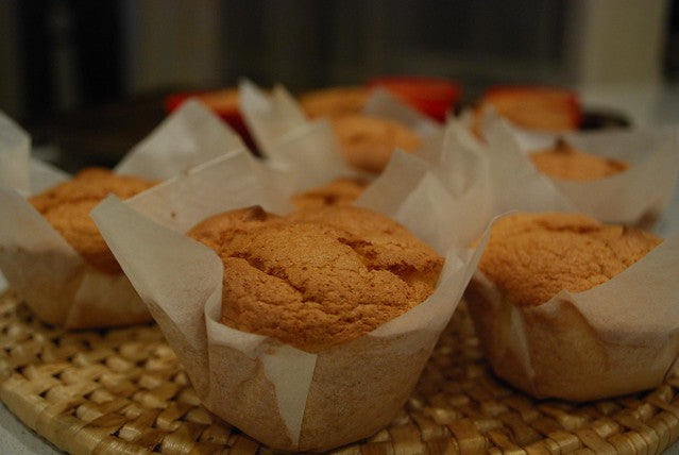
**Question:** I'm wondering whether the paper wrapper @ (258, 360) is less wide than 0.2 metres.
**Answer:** yep

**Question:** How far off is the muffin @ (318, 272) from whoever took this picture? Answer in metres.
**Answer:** 0.317 metres or so.

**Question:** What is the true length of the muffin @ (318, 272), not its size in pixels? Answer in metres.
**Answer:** It measures roughly 0.073 metres.

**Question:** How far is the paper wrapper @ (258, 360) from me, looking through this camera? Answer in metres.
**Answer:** Looks like 0.307 metres.

